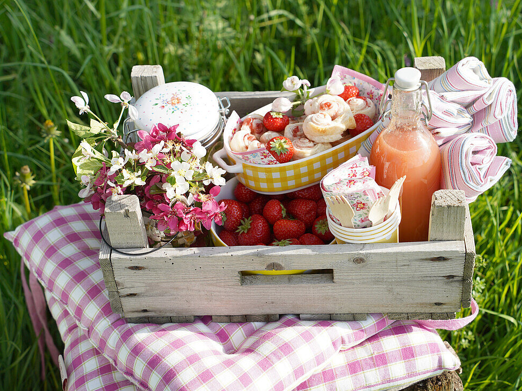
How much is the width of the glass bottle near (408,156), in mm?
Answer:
77
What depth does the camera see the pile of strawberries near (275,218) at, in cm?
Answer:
96.7
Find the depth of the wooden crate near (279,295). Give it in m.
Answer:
0.912
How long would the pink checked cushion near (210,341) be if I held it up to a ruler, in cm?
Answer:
52.8
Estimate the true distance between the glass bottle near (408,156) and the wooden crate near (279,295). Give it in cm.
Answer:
21.3
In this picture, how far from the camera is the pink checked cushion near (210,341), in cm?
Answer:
90.9
